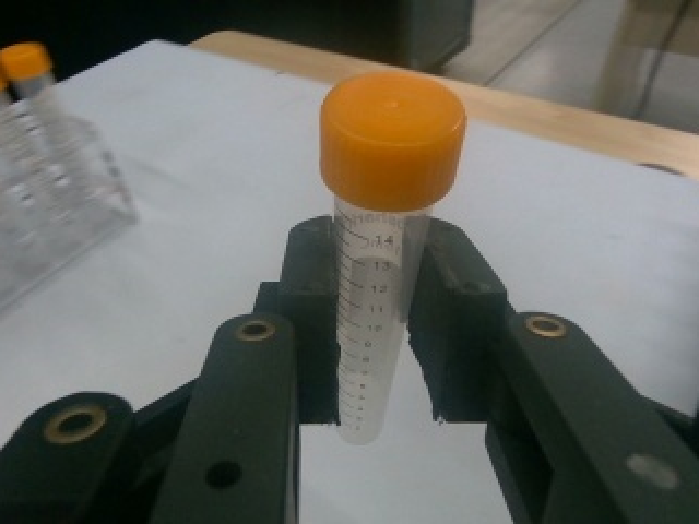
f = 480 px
- What's the as-the-crow-flies distance from the spot at (191, 97) to the spot at (697, 265)?
Options: 76.6 cm | 42.7 cm
- 42.7 cm
- Need the closer of the spot at (191, 97) and the spot at (697, 265) to the camera.
Options: the spot at (191, 97) | the spot at (697, 265)
- the spot at (697, 265)
- What depth does the camera see the spot at (665, 49) at?
Options: 181.6 cm | 121.0 cm | 53.7 cm | 80.6 cm
- 121.0 cm
- Measured from the camera, is the spot at (29, 293) farther than the spot at (636, 350)?
Options: Yes | No
- Yes
- Can you tell how far the spot at (110, 383) is from the camera?
Options: 51.7 cm | 112.2 cm | 23.8 cm | 11.0 cm
- 23.8 cm
- Need depth of the spot at (623, 306) from the camera.
Options: 25.6 cm | 84.5 cm | 46.5 cm | 14.1 cm
- 25.6 cm
- Please give distance of the spot at (665, 49) from the spot at (636, 350).
Options: 130.9 cm | 66.8 cm | 17.4 cm | 34.0 cm
- 130.9 cm
